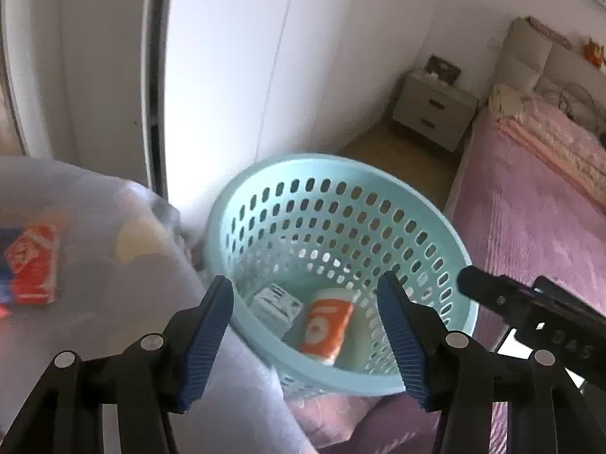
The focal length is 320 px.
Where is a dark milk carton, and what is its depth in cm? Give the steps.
Position in the image: (274, 304)
Edge pixels: (257, 292), (293, 323)
Size in pixels = √((293 − 257)² + (323 − 292)²) = 48 px
Physical size ≈ 5.5 cm
Depth = focal length × physical size / size in pixels = 320 × 5.5 / 48 = 36.7 cm
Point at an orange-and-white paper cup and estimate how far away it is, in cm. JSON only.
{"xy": [325, 324], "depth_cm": 43.6}
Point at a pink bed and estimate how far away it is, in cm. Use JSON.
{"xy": [547, 232], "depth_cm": 74.2}
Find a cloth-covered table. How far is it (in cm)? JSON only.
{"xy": [112, 273], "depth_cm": 18.0}
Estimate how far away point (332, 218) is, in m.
0.411
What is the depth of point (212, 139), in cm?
69.7
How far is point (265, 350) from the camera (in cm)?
18.5
